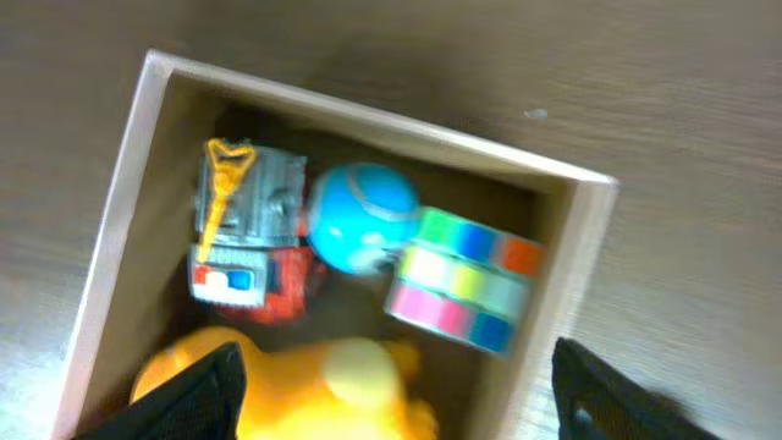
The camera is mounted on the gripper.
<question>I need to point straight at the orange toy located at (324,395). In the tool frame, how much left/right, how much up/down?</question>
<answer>You'd move 2.9 centimeters left and 7.8 centimeters down.</answer>
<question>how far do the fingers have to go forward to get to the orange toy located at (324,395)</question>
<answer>Something like 5.9 centimeters.</answer>
